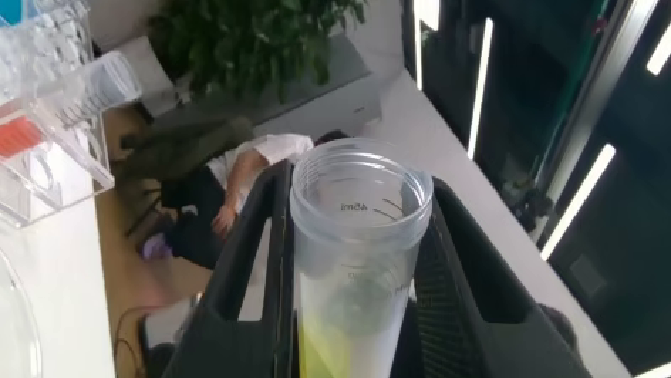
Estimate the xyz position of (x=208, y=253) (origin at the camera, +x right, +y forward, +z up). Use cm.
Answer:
(-62.3, 221.6, -31.7)

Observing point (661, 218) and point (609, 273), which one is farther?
point (609, 273)

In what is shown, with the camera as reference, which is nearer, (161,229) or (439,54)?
(161,229)

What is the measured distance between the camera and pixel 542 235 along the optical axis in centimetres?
487.2

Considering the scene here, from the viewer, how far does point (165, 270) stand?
249.9 cm

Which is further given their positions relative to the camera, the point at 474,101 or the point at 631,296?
the point at 474,101

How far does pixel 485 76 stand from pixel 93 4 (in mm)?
3838

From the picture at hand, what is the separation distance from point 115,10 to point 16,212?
9.824 feet

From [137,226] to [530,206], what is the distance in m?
3.770

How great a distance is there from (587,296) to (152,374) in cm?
479.0

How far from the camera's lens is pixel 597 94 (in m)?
3.821

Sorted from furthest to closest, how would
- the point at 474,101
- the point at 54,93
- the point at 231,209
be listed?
1. the point at 474,101
2. the point at 231,209
3. the point at 54,93

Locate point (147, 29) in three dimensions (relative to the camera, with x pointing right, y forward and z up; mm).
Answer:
(-1229, 2970, 1039)

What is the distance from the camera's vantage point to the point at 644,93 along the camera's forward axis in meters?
3.769

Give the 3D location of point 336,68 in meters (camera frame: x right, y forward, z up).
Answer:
(-0.001, 3.491, 0.896)

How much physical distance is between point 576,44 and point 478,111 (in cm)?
134.6

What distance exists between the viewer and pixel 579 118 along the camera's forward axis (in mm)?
3983

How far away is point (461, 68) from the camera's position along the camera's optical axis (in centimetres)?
562.4

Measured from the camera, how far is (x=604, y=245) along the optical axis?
465.3cm

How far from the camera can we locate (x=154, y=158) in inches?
90.39

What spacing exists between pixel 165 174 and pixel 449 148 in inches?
92.94

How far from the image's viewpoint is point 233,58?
111.15 inches

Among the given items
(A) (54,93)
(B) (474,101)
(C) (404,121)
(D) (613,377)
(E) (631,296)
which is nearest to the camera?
(A) (54,93)
